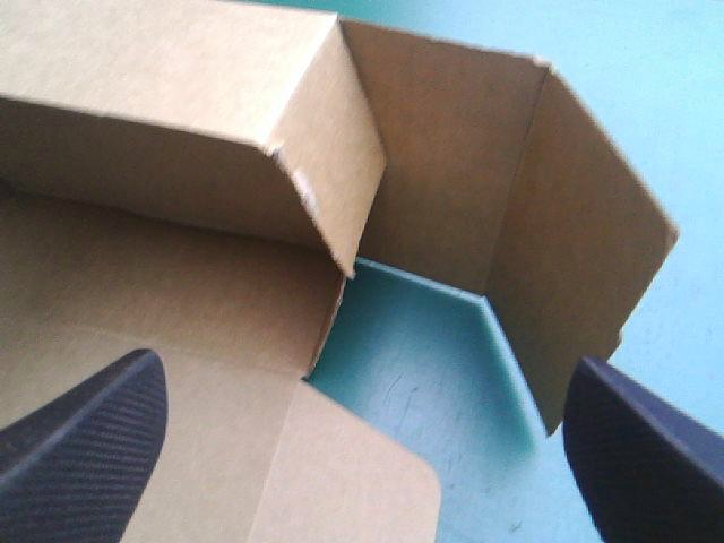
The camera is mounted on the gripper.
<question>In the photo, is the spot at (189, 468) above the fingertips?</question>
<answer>No</answer>
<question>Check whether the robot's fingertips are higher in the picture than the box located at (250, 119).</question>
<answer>No</answer>
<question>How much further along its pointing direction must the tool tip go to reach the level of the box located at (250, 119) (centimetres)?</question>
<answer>13.3 centimetres</answer>
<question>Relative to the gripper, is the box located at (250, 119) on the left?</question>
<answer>Yes</answer>
